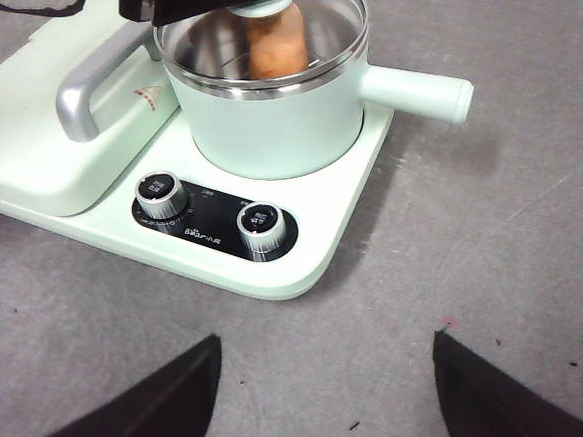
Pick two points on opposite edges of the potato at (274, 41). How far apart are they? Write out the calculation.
Physical size ≈ 4.2 cm
Endpoints: (249, 45), (304, 38)
Size in pixels = √((304 − 249)² + (45 − 38)²) = 55 px
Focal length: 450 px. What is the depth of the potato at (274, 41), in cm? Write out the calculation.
Distance from the camera = focal length × physical size ÷ size in pixels = 450 × 4.2 ÷ 55 = 34.4 cm
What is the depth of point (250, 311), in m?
0.363
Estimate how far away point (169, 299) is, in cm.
37.2
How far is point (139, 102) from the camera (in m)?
0.377
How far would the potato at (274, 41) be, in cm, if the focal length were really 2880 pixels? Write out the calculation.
Distance from the camera = focal length × physical size ÷ size in pixels = 2880 × 4.2 ÷ 55 = 219.9 cm
